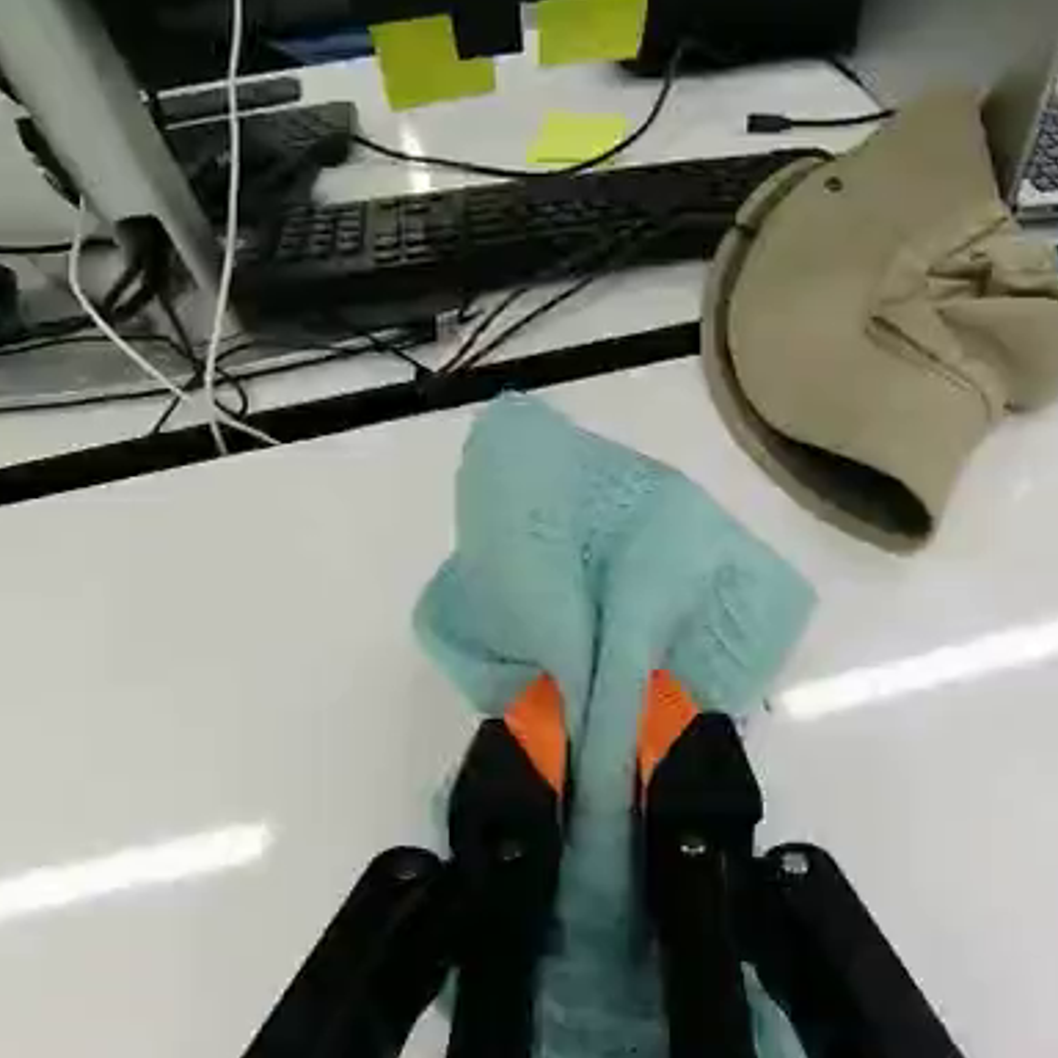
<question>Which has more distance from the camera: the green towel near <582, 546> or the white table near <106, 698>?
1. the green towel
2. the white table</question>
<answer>2. the white table</answer>
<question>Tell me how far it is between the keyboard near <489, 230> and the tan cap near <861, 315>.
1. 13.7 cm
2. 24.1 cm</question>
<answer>2. 24.1 cm</answer>
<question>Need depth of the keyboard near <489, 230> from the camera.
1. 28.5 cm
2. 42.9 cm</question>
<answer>2. 42.9 cm</answer>
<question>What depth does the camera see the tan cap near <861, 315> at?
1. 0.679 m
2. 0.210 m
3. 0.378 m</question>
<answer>3. 0.378 m</answer>
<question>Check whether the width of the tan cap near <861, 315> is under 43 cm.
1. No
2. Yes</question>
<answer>2. Yes</answer>
